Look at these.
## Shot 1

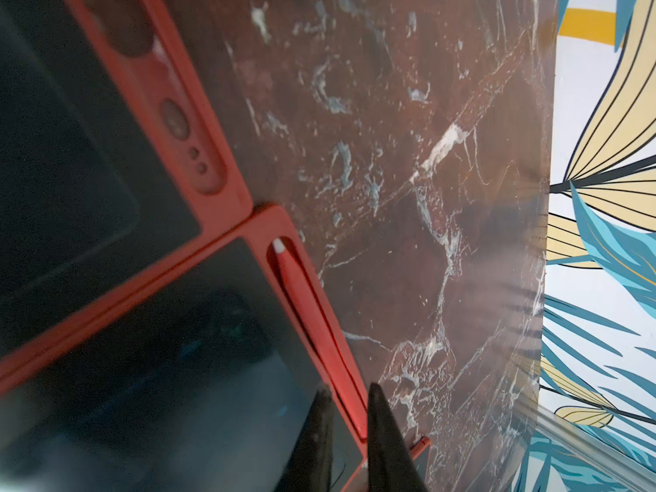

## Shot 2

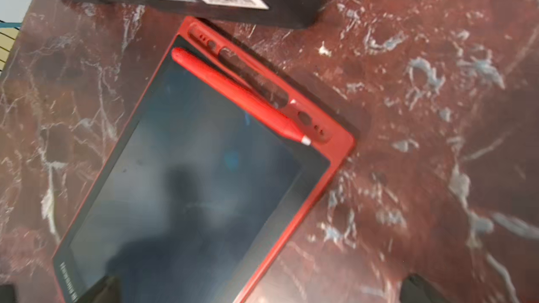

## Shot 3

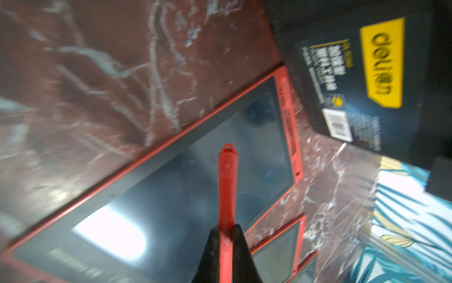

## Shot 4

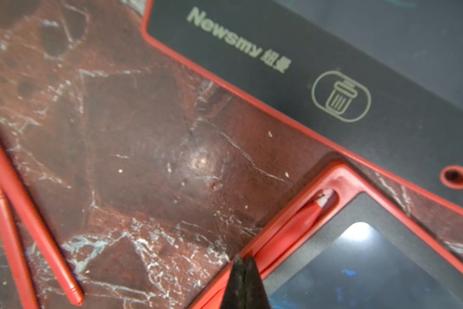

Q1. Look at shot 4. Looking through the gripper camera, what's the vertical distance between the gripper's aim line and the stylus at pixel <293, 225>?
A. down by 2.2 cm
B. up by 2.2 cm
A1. B. up by 2.2 cm

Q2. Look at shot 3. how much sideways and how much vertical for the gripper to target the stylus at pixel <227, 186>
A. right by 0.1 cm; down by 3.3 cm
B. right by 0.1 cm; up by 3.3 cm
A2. B. right by 0.1 cm; up by 3.3 cm

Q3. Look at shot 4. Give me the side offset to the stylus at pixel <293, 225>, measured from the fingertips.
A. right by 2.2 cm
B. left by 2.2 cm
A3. A. right by 2.2 cm

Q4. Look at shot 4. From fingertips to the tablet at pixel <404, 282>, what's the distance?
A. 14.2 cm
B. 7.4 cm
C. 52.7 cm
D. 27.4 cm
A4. B. 7.4 cm

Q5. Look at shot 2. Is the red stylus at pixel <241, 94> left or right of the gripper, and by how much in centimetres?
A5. Left by 1.1 cm

